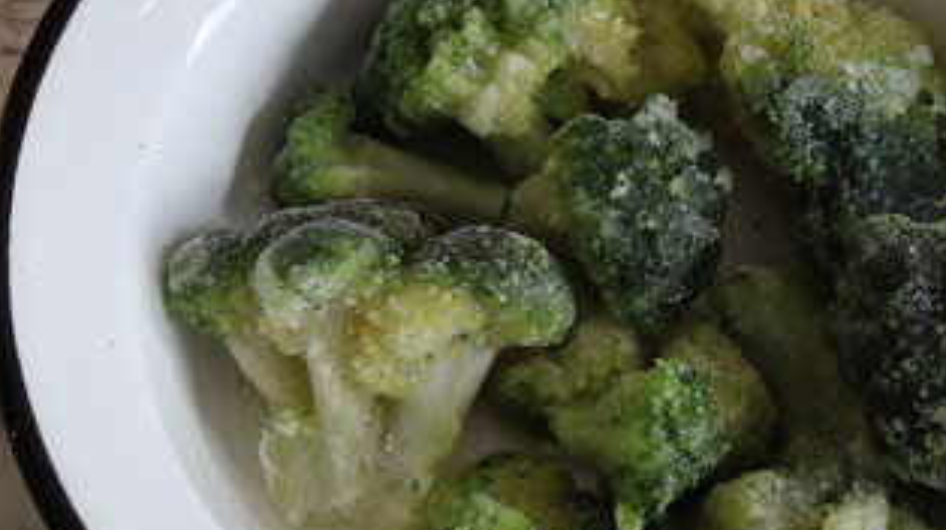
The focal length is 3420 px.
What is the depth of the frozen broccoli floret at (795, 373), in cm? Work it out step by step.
Edges: (747, 266), (840, 480)
Physical size ≈ 4.2 cm
Apparent size = √((840 − 747)² + (480 − 266)²) = 233 px
Depth = focal length × physical size / apparent size = 3420 × 4.2 / 233 = 61.6 cm
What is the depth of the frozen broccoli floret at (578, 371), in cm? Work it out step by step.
Edges: (499, 409), (629, 329)
Physical size ≈ 2.8 cm
Apparent size = √((629 − 499)² + (409 − 329)²) = 153 px
Depth = focal length × physical size / apparent size = 3420 × 2.8 / 153 = 62.6 cm
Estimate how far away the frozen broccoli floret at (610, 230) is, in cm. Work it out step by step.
Edges: (557, 130), (711, 280)
Physical size ≈ 3.9 cm
Apparent size = √((711 − 557)² + (280 − 130)²) = 215 px
Depth = focal length × physical size / apparent size = 3420 × 3.9 / 215 = 62.0 cm
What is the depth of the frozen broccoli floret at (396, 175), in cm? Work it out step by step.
Edges: (272, 169), (510, 191)
Physical size ≈ 4.5 cm
Apparent size = √((510 − 272)² + (191 − 169)²) = 239 px
Depth = focal length × physical size / apparent size = 3420 × 4.5 / 239 = 64.4 cm
